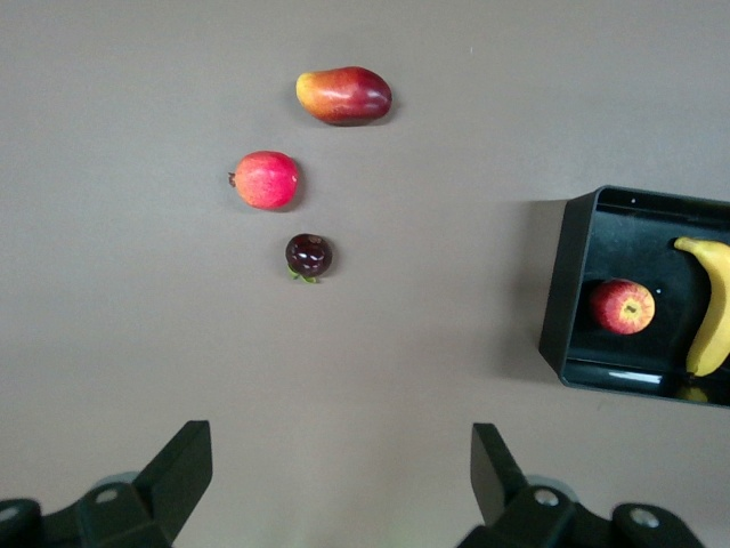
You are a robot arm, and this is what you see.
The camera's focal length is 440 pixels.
Q1. The box located at <619, 233> would end up on which side, left or right, if the picture were turned through 180°?
A1. Left

Q2. Starting a slow downward pan at the top of the picture, which would a viewer see before the other: the banana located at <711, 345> or the bright red round fruit located at <265, 179>?
A2. The bright red round fruit

Q3. If you index the photo as a matrix with rows counted from the top, does the dark round fruit located at <308, 250> sit in an earlier row than the banana?
A3. Yes

Q4. Suppose the banana leans over sideways onto the bright red round fruit located at <265, 179>. Which side of the banana should be propped, right or left, camera's view?
A4. Left

Q5. Moving the bright red round fruit located at <265, 179> only sideways to close the gap with the banana, does it go right or left?
A5. Right

